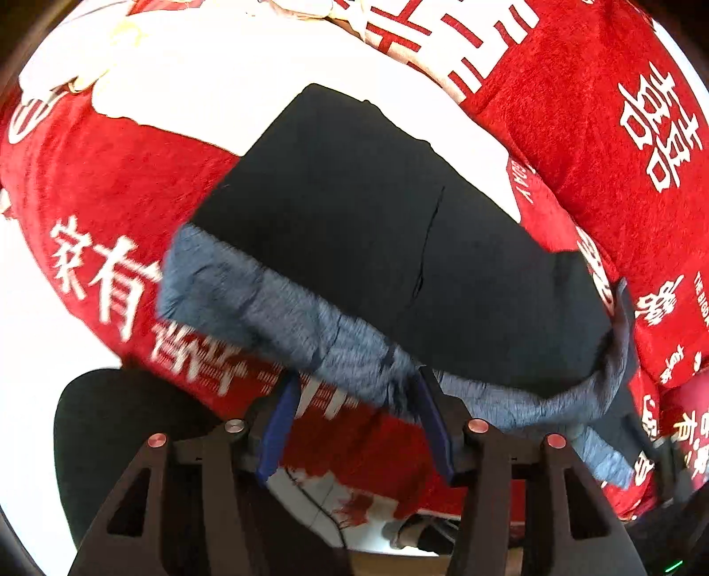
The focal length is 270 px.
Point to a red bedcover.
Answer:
(111, 177)

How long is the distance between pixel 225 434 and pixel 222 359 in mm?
73

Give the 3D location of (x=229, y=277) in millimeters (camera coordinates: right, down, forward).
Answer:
(-56, -11, 112)

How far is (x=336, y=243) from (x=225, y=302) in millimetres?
60

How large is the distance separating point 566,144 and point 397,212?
0.43 metres

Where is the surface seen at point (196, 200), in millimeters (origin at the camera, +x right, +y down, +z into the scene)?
(-92, -59, 130)

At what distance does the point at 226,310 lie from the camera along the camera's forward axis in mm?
112

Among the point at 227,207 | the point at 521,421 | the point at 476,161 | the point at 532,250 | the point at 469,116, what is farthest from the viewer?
the point at 469,116

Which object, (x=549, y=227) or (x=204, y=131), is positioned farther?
(x=549, y=227)

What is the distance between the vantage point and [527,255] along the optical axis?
196mm

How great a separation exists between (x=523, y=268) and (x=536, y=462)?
0.17 meters

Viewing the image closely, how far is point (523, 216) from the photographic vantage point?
0.28m

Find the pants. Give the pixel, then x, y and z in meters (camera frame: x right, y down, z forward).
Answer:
(377, 213), at (0.011, -0.049, 0.143)

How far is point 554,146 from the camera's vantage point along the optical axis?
0.32m

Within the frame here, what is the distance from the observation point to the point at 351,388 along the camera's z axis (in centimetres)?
12.3

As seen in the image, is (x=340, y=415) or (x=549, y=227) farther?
(x=549, y=227)

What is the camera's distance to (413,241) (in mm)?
147

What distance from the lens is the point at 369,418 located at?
157 mm

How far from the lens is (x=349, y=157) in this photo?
0.15 meters
